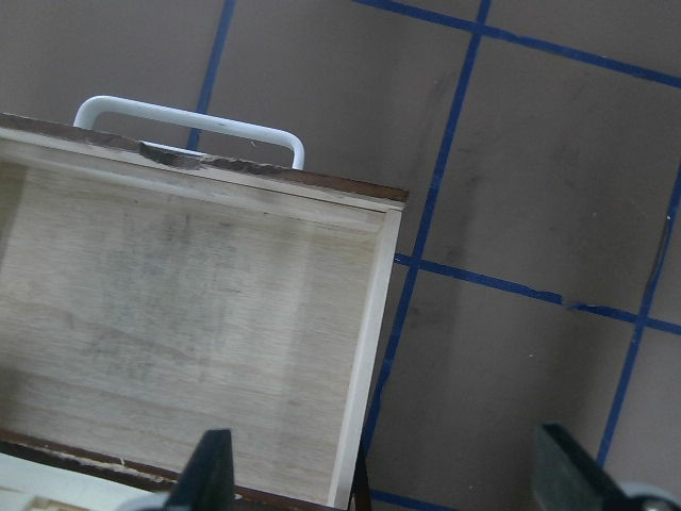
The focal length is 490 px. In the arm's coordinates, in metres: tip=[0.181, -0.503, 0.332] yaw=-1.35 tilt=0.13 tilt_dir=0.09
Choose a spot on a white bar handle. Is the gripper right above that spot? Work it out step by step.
White bar handle: at (96, 105)
Spot straight below the gripper: (358, 346)
Offset right in the picture ≈ -0.183 m
Offset up in the picture ≈ 0.172 m
Picture right, in the arm's axes = (cos(yaw), sin(yaw)) = (cos(-1.35), sin(-1.35)) = (0.219, -0.976)
Picture up, in the arm's axes = (-sin(yaw), cos(yaw)) = (0.976, 0.219)
Move = offset right * picture right + offset up * picture up = -0.183 * (0.219, -0.976) + 0.172 * (0.976, 0.219) = (0.128, 0.216) m
Goal = tip + move = (0.181, -0.503) + (0.128, 0.216) = (0.309, -0.287) m
Distance to move = sqrt(0.128^2 + 0.216^2) = 0.251 m
Lined up (within 0.02 m)? 0.251 >= 0.02, so no
